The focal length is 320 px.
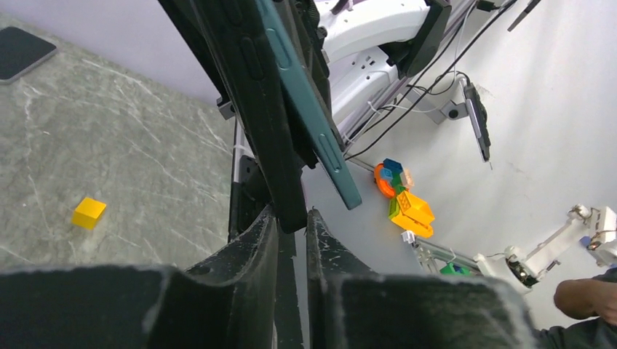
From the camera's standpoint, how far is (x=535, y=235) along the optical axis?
1840 mm

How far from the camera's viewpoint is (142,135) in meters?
0.54

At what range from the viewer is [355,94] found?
46.8 centimetres

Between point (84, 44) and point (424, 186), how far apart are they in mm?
1269

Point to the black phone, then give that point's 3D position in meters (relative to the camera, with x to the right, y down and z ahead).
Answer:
[251, 87], at (-0.015, -0.024, 0.086)

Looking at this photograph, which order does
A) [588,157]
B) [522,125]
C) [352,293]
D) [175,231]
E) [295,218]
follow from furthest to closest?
[588,157] > [522,125] > [175,231] > [295,218] > [352,293]

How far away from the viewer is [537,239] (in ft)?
6.17

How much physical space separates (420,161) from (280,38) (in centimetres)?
127.1

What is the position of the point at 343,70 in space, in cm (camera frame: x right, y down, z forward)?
(5.4, -16.1, 47.6)

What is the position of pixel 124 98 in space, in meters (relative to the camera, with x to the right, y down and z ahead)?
(-0.340, -0.145, 0.578)

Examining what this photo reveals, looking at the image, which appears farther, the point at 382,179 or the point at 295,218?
the point at 382,179

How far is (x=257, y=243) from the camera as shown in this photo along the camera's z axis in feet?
0.32

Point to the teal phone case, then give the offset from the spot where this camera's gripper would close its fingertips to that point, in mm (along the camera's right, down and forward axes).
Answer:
(316, 123), offset (9, -35, -47)

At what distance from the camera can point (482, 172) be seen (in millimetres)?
1384

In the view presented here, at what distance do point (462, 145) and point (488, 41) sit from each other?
0.43 m

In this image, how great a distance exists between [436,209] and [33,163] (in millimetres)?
1504

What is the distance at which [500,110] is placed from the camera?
1139 mm

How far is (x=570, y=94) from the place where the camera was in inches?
44.50

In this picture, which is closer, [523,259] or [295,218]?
[295,218]
